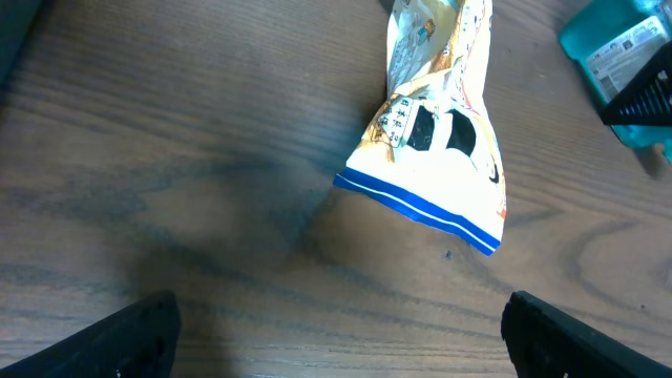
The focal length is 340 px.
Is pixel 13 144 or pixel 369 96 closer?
pixel 13 144

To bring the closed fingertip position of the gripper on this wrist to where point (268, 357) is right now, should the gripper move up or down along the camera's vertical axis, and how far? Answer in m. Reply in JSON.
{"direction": "down", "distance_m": 0.047}

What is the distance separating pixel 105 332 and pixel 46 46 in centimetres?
16.9

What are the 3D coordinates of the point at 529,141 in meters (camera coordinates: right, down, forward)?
(0.155, -0.039, 0.274)

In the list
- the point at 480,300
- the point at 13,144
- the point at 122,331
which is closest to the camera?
the point at 122,331

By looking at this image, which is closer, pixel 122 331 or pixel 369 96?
pixel 122 331

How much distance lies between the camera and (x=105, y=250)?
15.2cm

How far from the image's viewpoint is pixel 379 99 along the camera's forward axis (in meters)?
0.231

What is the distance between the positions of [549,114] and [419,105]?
0.204m

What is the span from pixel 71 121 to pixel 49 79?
24 millimetres

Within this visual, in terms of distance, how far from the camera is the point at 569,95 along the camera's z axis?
0.311 metres

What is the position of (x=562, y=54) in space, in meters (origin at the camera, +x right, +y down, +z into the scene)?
(0.217, -0.131, 0.327)

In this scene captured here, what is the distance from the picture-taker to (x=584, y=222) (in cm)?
26.8

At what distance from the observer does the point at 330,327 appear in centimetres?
17.7

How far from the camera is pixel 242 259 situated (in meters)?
0.171

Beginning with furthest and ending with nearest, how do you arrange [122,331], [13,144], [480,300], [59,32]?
[480,300], [59,32], [13,144], [122,331]

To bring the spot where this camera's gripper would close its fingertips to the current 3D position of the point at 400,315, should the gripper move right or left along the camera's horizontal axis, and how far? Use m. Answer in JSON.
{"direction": "right", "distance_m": 0.036}

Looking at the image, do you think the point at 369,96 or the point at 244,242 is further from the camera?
the point at 369,96

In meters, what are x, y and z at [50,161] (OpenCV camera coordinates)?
(-0.132, -0.013, 0.155)

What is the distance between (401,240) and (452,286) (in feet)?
0.141

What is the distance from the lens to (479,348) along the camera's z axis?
205 millimetres

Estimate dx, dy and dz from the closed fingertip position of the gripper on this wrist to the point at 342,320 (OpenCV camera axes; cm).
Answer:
(0.3, 3.6, 8.5)

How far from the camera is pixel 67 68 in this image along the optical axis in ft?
0.553

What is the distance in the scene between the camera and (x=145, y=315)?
0.280ft

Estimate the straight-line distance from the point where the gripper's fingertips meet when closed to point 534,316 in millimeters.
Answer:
50

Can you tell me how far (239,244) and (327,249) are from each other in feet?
0.153

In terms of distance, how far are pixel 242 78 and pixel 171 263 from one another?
0.110 m
